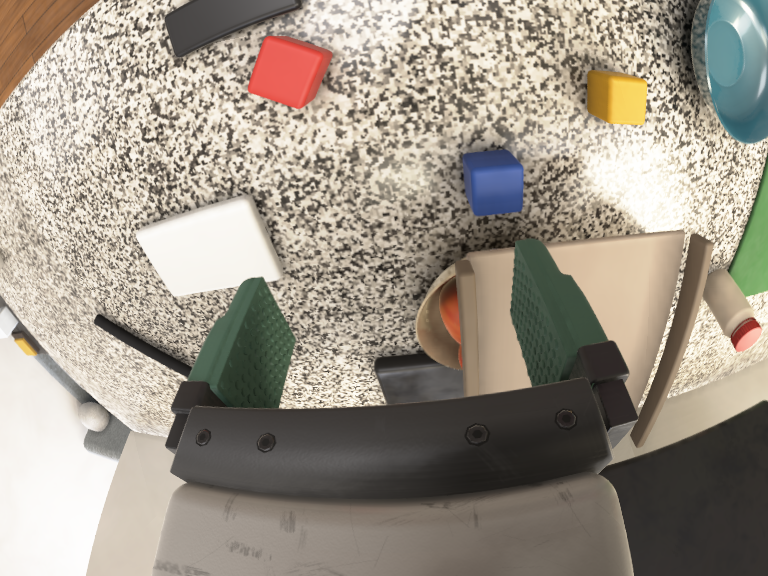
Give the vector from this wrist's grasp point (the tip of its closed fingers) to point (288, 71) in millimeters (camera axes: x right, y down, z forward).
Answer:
(-74, -164, 78)

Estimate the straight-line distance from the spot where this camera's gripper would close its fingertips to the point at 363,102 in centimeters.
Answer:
21.9

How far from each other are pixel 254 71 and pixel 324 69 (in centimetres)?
5.9

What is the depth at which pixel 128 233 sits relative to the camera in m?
0.361

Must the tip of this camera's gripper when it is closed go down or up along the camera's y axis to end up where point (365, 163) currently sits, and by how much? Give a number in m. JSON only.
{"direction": "up", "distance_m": 0.123}

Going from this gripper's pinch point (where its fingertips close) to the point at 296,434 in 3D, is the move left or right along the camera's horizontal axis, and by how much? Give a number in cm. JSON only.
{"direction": "left", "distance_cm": 2.1}

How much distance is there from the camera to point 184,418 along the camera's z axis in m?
0.079

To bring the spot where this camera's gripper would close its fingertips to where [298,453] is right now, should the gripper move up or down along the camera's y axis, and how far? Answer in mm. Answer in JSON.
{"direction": "down", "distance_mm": 30}

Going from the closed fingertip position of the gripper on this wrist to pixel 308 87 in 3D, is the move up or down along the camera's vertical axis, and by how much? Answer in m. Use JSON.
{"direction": "up", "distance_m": 0.154}

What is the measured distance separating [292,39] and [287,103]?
0.059m

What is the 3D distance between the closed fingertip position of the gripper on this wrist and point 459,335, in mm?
225

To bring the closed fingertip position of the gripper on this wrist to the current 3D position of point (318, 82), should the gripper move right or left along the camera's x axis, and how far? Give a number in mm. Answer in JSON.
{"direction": "left", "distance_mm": 57}

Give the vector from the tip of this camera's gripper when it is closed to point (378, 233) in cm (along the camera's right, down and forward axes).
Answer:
(-0.9, -6.2, 23.0)

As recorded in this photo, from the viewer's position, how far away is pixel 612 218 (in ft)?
1.087

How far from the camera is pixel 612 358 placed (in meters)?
0.067

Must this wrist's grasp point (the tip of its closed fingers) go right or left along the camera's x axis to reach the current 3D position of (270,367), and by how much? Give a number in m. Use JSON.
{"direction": "left", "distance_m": 0.046}

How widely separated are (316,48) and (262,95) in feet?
0.183

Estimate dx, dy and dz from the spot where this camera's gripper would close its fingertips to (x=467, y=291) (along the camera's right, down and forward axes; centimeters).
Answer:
(5.5, -0.1, 9.9)

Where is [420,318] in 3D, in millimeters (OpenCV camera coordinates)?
(41, 34, 372)

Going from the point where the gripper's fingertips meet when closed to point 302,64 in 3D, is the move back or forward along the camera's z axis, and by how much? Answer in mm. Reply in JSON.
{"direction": "forward", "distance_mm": 74}
